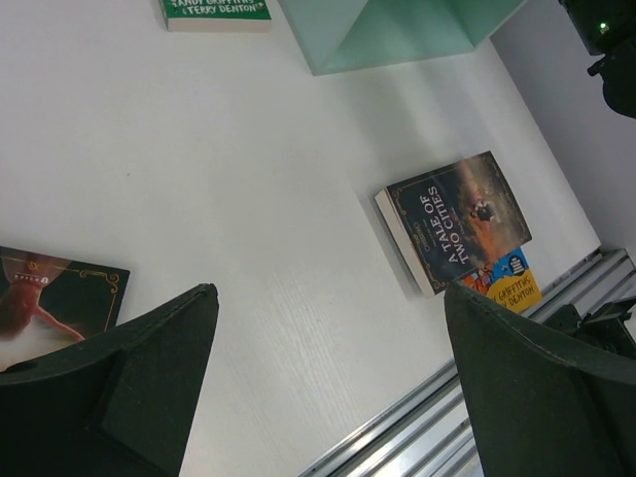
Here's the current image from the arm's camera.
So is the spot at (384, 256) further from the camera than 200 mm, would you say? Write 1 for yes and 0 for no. 1
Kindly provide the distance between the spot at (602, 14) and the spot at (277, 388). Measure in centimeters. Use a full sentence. A straight line from the spot at (602, 14) to the spot at (277, 388) would be 48.1 cm long.
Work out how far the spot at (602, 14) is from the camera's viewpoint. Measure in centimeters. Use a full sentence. The spot at (602, 14) is at a depth of 36.6 cm.
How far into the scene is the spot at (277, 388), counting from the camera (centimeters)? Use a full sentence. The distance from the camera to the spot at (277, 388) is 42.1 cm.
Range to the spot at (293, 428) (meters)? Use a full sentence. The spot at (293, 428) appears at a camera distance of 0.417 m.
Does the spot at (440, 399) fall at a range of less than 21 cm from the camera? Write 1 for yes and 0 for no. 0
